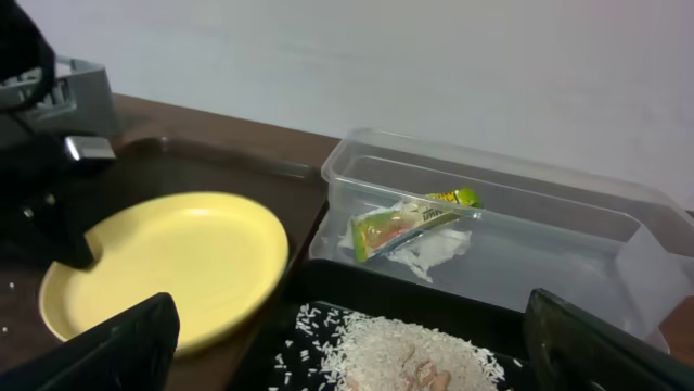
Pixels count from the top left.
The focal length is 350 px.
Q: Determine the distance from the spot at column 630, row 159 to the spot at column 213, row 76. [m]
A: Between the spot at column 630, row 159 and the spot at column 213, row 76, the distance is 0.691 m.
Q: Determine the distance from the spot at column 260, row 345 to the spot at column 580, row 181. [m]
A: Between the spot at column 260, row 345 and the spot at column 580, row 181, the distance is 0.365 m.
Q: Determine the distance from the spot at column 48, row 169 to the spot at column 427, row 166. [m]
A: Between the spot at column 48, row 169 and the spot at column 427, row 166, the distance is 0.342 m.
